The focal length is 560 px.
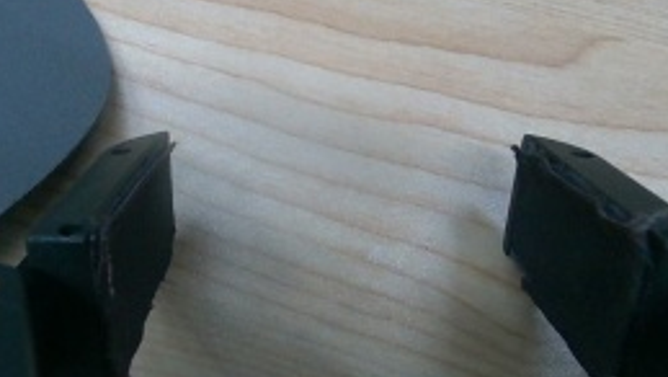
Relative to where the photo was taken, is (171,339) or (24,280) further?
(171,339)

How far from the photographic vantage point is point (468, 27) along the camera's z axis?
5.27 inches

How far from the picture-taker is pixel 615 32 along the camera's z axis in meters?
0.136

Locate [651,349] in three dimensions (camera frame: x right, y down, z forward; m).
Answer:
(0.038, 0.019, 0.071)

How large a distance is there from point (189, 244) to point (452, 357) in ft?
0.169

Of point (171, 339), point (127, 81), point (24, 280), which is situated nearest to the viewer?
point (24, 280)

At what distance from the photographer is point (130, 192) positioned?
0.073m

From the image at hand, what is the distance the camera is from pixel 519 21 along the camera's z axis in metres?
0.136

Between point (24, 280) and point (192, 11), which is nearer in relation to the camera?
point (24, 280)

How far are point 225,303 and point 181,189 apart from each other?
0.98 inches

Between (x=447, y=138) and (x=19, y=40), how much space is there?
0.098 meters

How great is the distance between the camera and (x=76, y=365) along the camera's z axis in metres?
0.067

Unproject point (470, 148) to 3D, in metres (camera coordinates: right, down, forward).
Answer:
(0.028, -0.009, 0.120)

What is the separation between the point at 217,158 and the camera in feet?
0.375

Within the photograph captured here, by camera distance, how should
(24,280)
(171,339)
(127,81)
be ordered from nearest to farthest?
(24,280)
(171,339)
(127,81)

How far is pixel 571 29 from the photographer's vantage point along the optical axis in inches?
5.34

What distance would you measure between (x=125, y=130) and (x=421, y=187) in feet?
0.207

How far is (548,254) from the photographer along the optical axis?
0.280ft

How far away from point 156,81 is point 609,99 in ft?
0.330

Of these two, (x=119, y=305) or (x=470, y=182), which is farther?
(x=470, y=182)

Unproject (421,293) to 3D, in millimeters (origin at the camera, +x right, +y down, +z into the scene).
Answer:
(16, 19, 106)

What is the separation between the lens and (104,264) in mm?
64

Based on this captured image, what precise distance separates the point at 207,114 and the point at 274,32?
27 mm
